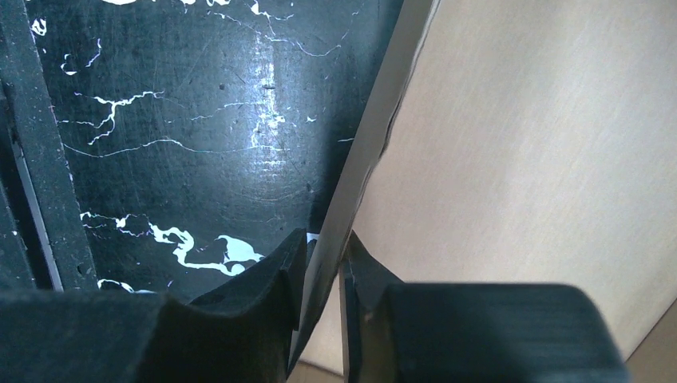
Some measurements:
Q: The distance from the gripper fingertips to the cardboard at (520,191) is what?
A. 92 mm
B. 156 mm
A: A.
